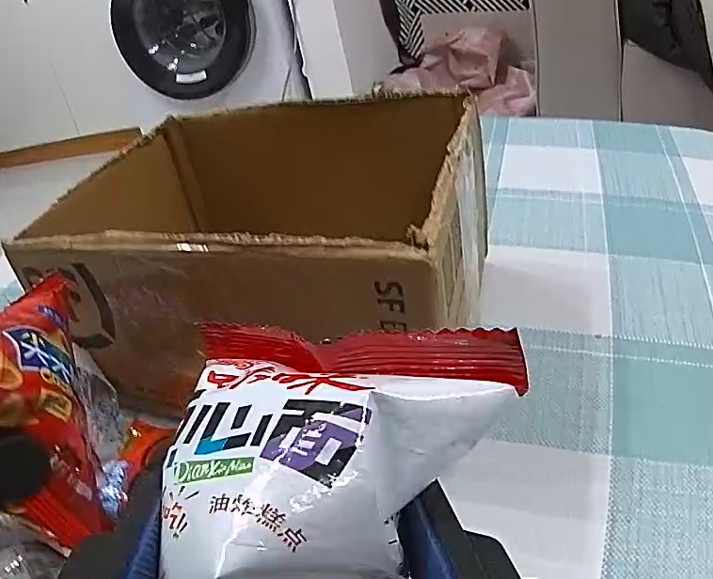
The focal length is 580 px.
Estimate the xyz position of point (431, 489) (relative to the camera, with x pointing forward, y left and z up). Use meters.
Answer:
(0.102, -0.014, -0.037)

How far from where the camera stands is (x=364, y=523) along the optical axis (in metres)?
0.090

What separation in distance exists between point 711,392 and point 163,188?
1.063 ft

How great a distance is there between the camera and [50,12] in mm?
1715

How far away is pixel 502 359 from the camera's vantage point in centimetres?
10.6

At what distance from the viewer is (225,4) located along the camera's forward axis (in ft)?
4.725

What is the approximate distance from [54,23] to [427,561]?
2.237 metres

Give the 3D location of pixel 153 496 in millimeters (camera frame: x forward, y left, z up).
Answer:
(96, 37, -38)

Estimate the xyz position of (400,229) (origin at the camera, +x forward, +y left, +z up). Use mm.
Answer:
(340, -26, 35)

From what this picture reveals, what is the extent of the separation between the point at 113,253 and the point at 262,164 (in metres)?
0.154

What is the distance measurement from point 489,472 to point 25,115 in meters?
2.501

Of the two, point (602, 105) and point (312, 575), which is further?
point (602, 105)

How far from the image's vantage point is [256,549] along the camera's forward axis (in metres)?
0.082

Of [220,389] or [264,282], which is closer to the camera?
[220,389]

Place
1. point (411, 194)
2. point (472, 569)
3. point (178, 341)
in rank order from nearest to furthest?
point (472, 569), point (178, 341), point (411, 194)

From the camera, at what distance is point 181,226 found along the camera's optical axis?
360mm

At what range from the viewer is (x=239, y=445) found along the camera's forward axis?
0.313ft

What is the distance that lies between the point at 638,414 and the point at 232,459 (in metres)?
0.202

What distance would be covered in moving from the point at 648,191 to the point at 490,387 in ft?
1.127

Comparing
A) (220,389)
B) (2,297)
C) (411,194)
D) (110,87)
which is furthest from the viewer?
(110,87)

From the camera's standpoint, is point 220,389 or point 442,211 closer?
point 220,389

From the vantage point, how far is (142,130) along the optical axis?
1.848 metres

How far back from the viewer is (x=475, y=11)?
1.777m
